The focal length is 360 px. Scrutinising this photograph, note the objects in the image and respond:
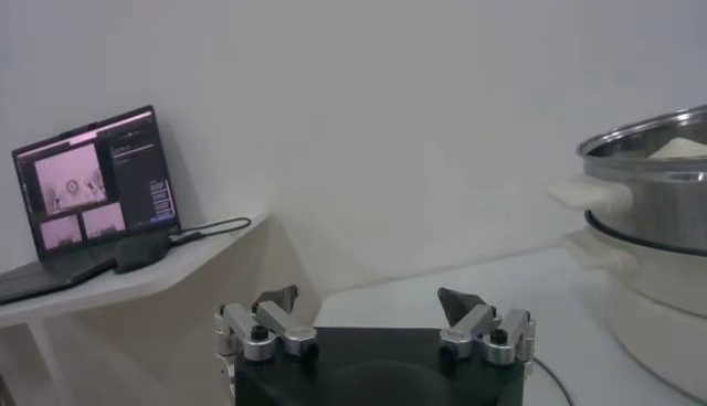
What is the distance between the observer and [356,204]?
716 mm

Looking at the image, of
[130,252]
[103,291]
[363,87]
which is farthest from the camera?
[363,87]

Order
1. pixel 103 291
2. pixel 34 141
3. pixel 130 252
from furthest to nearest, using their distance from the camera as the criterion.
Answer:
1. pixel 34 141
2. pixel 130 252
3. pixel 103 291

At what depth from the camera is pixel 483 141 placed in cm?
65.5

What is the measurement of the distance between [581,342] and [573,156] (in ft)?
1.147

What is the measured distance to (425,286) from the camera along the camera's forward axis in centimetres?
66.5

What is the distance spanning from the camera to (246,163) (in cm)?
73.5

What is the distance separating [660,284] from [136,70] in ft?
2.911

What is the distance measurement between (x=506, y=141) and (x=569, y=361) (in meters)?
0.381

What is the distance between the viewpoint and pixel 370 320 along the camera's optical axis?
23.89 inches

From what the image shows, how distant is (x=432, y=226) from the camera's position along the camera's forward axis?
2.297 ft

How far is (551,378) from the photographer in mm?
383

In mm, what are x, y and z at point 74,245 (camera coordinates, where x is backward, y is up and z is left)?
(-765, -87, 598)

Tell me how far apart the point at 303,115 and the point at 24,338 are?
905 mm

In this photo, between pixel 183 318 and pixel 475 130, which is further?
pixel 183 318

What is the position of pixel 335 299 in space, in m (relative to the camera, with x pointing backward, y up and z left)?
(-0.716, -0.187, 0.039)

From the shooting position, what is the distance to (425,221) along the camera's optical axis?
70.0 centimetres

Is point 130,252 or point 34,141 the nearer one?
point 130,252

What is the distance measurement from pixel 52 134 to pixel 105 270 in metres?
0.468

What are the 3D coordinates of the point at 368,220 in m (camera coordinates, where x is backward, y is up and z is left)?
(-0.719, -0.030, -0.026)

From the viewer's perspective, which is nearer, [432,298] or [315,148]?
[432,298]

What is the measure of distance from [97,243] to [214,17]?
0.519 m

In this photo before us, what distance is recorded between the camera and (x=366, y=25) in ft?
2.116
